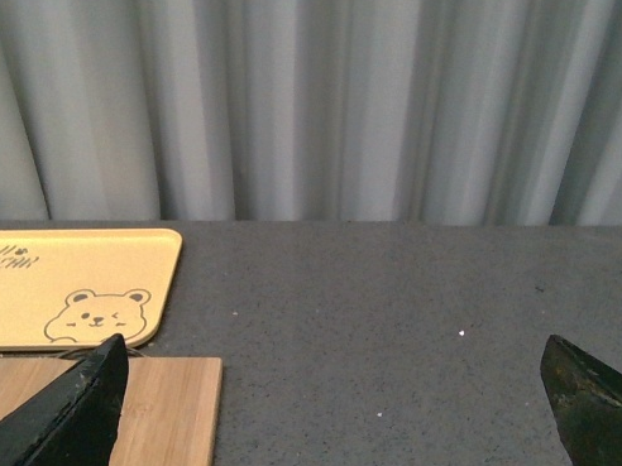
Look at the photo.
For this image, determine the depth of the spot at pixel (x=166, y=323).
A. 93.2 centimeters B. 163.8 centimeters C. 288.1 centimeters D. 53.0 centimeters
D
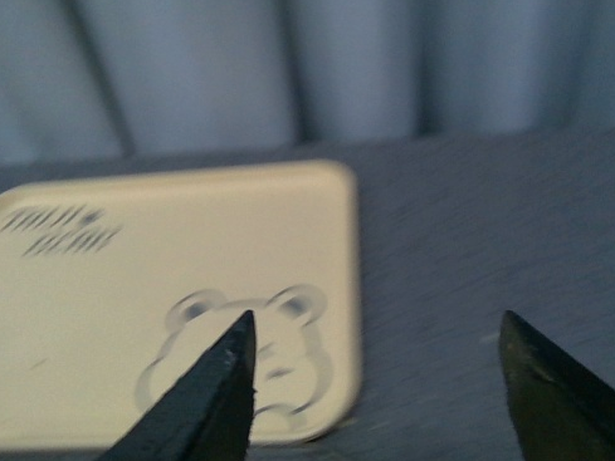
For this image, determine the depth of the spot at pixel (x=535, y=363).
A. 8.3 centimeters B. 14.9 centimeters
A
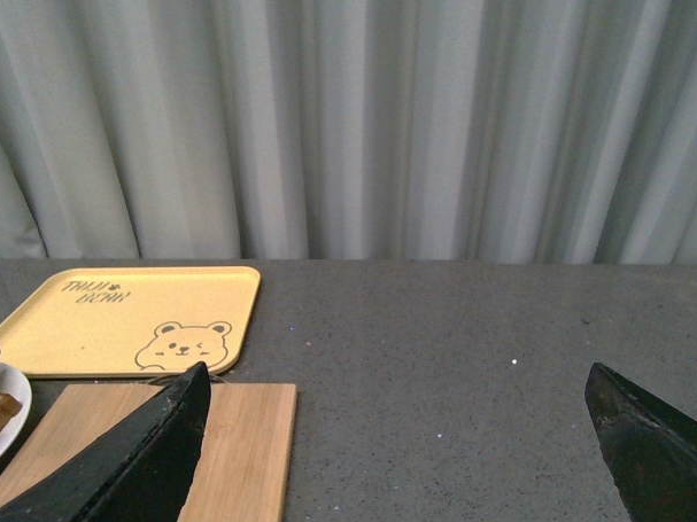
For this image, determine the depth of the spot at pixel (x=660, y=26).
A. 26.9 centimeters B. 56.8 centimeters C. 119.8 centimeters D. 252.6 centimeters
B
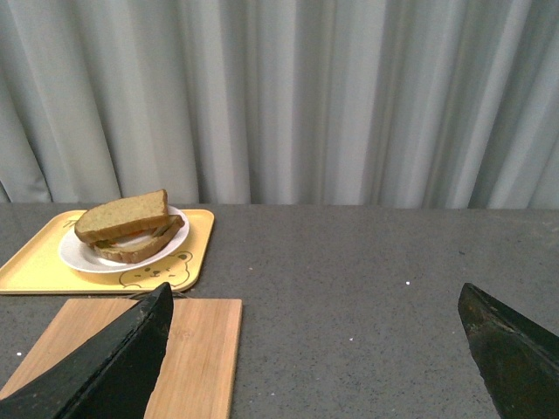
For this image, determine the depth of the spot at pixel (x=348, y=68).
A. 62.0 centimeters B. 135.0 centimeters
A
